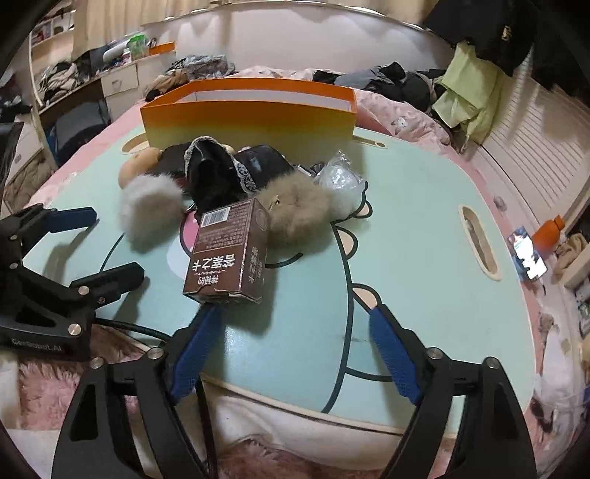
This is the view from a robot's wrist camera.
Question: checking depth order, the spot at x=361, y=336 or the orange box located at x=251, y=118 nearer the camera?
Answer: spot at x=361, y=336

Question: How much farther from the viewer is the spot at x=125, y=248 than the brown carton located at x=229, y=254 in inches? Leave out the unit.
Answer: 1

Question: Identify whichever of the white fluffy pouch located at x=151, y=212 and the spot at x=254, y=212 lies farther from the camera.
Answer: white fluffy pouch located at x=151, y=212

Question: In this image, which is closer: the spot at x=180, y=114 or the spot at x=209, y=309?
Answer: spot at x=209, y=309

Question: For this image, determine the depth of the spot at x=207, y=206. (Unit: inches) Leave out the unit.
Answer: 6

